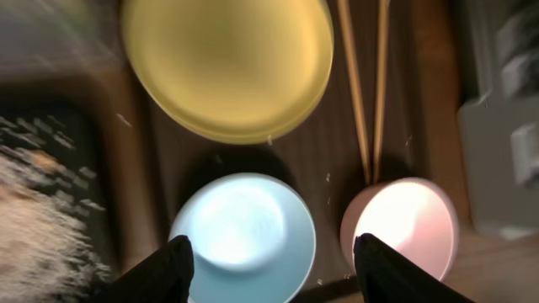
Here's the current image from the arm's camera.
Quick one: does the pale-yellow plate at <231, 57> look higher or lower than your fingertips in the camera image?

In the camera image, the pale-yellow plate at <231, 57> appears higher than the fingertips.

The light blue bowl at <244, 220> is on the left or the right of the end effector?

Left, no doubt.

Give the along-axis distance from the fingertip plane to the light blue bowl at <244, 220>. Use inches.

Roughly 5 inches ahead of the tips.

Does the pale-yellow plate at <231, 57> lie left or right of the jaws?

I'm going with left.

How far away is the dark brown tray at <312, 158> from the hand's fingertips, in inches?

I'd put it at 8 inches.

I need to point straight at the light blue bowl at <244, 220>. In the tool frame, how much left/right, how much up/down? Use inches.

It's 1 inch left and 4 inches down.

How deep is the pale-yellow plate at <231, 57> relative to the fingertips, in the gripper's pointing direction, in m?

0.21 meters ahead.

